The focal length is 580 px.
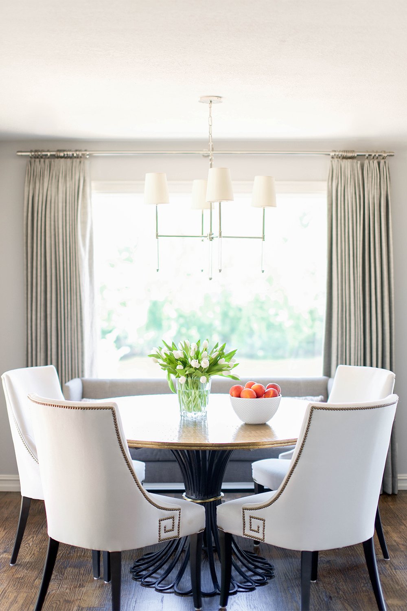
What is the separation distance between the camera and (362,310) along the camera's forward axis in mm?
4516

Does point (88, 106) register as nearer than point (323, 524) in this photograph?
No

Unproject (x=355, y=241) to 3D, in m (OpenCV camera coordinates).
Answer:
(1.19, -0.50, 4.53)

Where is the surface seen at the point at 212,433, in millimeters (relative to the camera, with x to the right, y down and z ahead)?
(40, 582, 2635)

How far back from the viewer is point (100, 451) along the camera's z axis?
7.34 feet

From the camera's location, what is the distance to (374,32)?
2469 mm

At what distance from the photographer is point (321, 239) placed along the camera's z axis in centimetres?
523

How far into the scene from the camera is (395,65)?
2.87 meters

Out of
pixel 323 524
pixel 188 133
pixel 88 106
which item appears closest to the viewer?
pixel 323 524

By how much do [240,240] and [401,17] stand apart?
3.42 metres

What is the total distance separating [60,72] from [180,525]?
2.27 metres

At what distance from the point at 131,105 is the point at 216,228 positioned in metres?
1.80

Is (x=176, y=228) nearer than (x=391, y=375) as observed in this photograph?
No

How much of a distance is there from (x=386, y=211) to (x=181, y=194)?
5.30 feet

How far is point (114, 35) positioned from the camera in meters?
2.49

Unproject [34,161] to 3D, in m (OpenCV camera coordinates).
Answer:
(-1.30, -1.11, 4.47)

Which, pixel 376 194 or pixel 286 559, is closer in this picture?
pixel 286 559

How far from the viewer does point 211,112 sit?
12.2 ft

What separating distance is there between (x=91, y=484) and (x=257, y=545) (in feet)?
4.93

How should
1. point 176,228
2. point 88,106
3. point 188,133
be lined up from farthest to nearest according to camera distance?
point 176,228 → point 188,133 → point 88,106

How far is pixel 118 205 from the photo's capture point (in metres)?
4.89

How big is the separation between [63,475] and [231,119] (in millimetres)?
2591

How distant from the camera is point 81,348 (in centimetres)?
448
